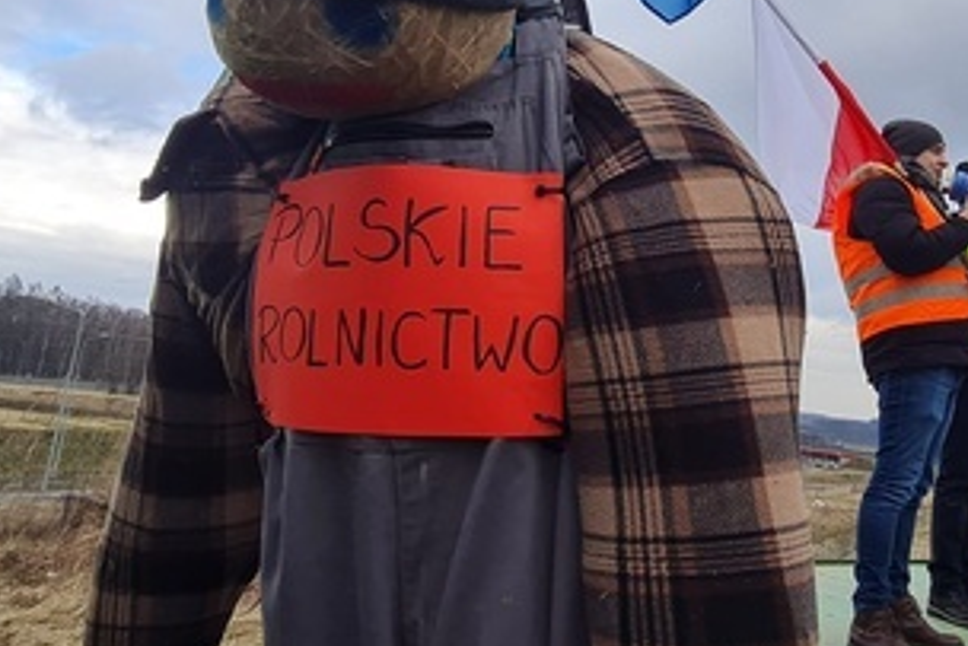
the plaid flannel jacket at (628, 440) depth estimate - 93.8 centimetres.
